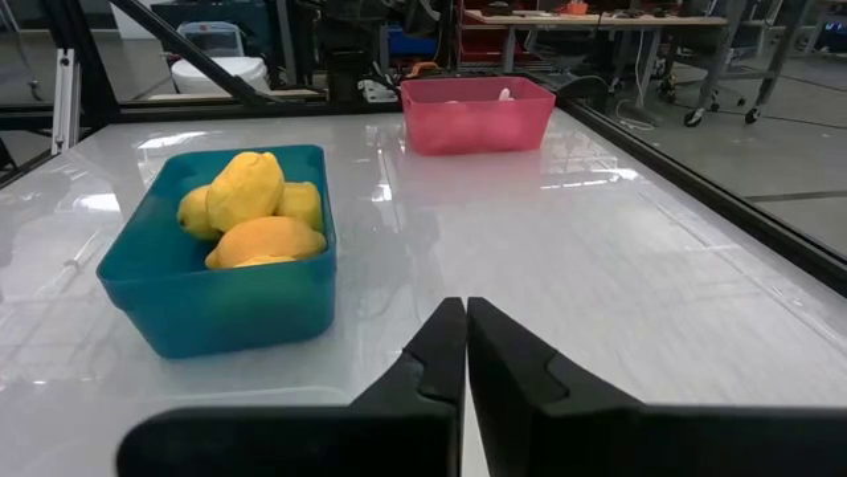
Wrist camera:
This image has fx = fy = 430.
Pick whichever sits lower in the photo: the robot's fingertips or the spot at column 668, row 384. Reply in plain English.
The spot at column 668, row 384 is lower in the photo.

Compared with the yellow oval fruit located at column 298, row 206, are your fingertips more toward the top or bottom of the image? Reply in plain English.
The fingertips are closer to the bottom edge than the yellow oval fruit located at column 298, row 206.

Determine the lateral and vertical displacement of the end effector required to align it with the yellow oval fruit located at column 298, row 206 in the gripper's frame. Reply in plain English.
The in-plane displacement from the gripper axis to the yellow oval fruit located at column 298, row 206 amounts to 4.4 in left and 1.5 in down.

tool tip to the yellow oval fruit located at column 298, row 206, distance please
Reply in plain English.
About 10.3 in from the yellow oval fruit located at column 298, row 206.

